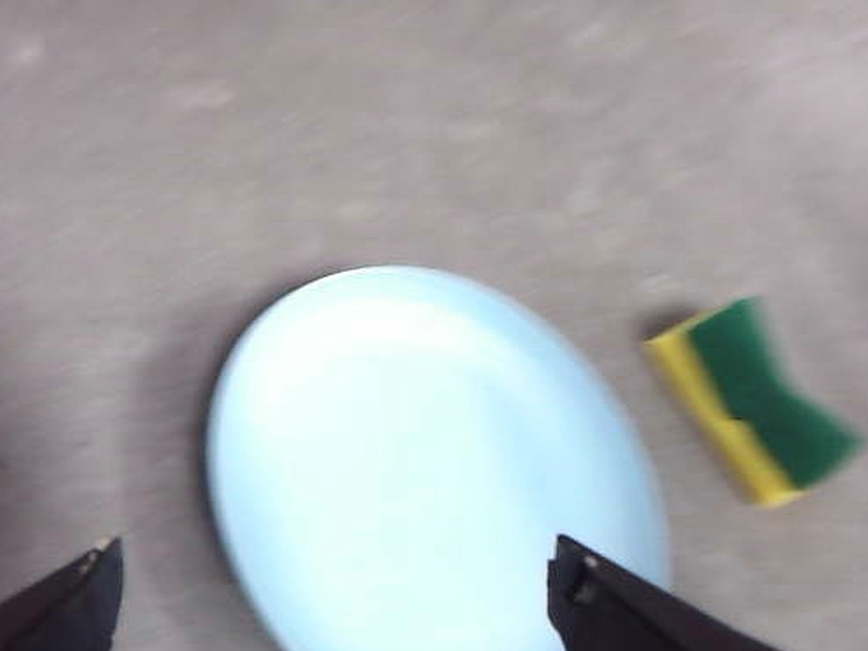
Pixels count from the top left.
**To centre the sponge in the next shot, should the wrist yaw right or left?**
right

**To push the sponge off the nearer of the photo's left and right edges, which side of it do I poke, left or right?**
left

